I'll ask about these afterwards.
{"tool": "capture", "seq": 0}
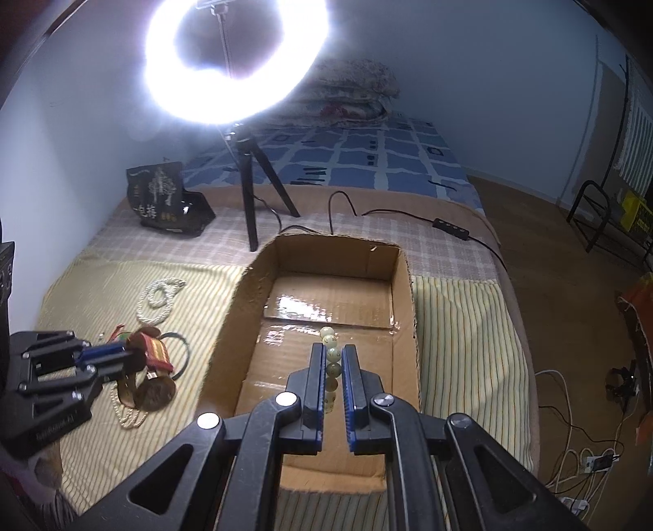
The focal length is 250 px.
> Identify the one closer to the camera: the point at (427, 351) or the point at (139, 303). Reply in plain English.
I'd say the point at (427, 351).
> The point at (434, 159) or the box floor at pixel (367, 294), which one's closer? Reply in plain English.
The box floor at pixel (367, 294) is in front.
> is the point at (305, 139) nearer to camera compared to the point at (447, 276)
No.
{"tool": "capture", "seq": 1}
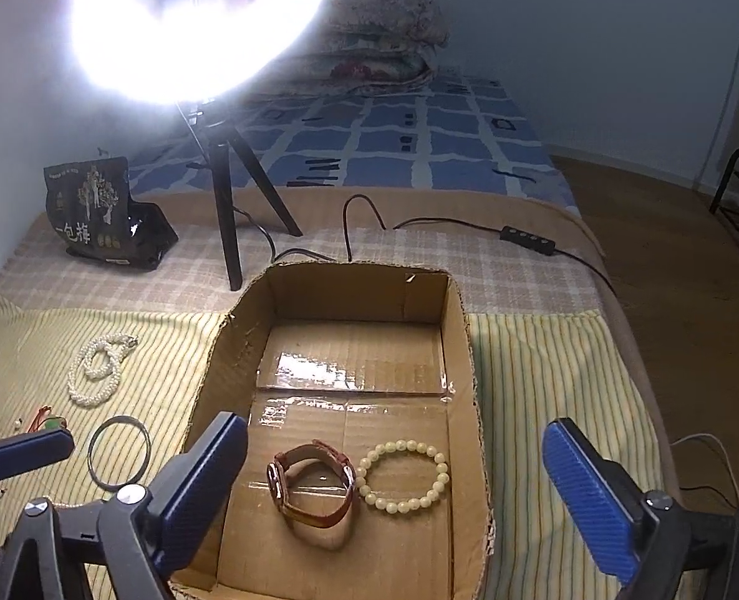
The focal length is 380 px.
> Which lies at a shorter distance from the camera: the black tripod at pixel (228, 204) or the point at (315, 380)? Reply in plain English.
The point at (315, 380), it seems.
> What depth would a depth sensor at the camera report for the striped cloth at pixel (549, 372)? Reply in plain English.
Maybe 301 mm.
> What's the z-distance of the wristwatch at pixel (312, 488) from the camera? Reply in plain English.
It's roughly 242 mm from the lens.
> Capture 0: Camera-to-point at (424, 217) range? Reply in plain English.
Close to 444 mm.
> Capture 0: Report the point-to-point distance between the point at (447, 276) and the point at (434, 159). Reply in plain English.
About 579 mm.
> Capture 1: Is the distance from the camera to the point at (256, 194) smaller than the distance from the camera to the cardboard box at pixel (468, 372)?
No.
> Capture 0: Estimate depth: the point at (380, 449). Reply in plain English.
I'd say 61 mm.
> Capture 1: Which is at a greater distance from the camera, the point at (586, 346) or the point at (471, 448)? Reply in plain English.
The point at (586, 346) is farther.
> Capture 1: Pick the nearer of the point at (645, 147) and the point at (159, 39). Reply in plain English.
The point at (159, 39) is nearer.
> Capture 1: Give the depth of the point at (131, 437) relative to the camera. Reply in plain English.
The depth is 271 mm.
